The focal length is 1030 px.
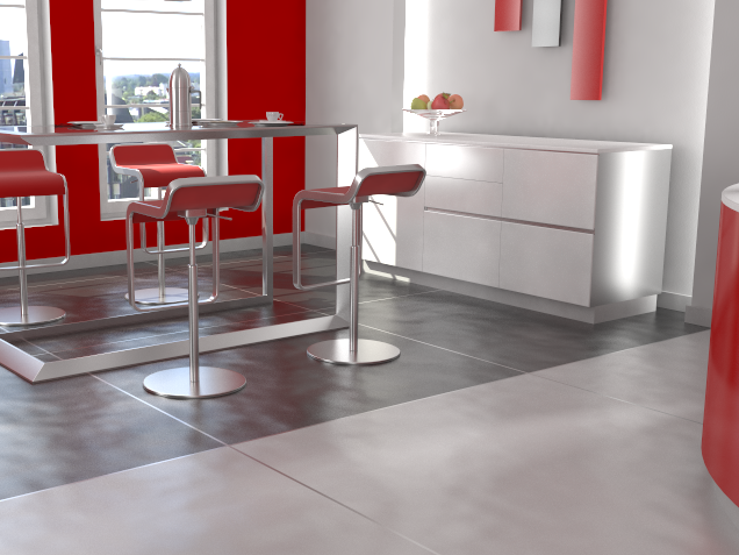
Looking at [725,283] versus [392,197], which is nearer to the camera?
[725,283]

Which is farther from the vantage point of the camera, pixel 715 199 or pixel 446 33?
pixel 446 33

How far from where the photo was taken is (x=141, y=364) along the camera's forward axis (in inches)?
173

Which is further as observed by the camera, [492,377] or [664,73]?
[664,73]

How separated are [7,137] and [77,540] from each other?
1.98m

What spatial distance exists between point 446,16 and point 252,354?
3.11 meters

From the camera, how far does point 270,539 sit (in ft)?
9.01

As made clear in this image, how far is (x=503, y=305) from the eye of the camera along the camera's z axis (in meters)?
5.73

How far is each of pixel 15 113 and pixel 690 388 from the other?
14.2 feet

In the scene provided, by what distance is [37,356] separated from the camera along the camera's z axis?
4.48 m

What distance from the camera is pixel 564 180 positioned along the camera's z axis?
531 cm

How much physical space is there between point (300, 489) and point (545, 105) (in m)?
3.74

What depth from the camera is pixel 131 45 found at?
22.2 feet

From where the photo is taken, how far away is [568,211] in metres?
5.31

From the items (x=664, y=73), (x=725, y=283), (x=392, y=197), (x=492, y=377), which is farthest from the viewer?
(x=392, y=197)

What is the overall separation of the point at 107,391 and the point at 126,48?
343 centimetres

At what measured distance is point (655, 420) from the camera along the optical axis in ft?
12.6

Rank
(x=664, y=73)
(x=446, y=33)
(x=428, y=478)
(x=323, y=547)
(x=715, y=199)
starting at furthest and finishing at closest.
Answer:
(x=446, y=33) → (x=664, y=73) → (x=715, y=199) → (x=428, y=478) → (x=323, y=547)

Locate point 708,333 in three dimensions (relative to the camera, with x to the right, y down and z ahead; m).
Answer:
(1.64, 0.27, 5.18)

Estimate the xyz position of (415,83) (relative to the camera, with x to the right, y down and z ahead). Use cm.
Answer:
(31, -131, 702)

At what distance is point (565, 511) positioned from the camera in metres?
3.00

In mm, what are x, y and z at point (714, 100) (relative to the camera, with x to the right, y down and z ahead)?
(1664, -857, 5168)

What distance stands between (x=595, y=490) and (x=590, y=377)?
1.25 metres
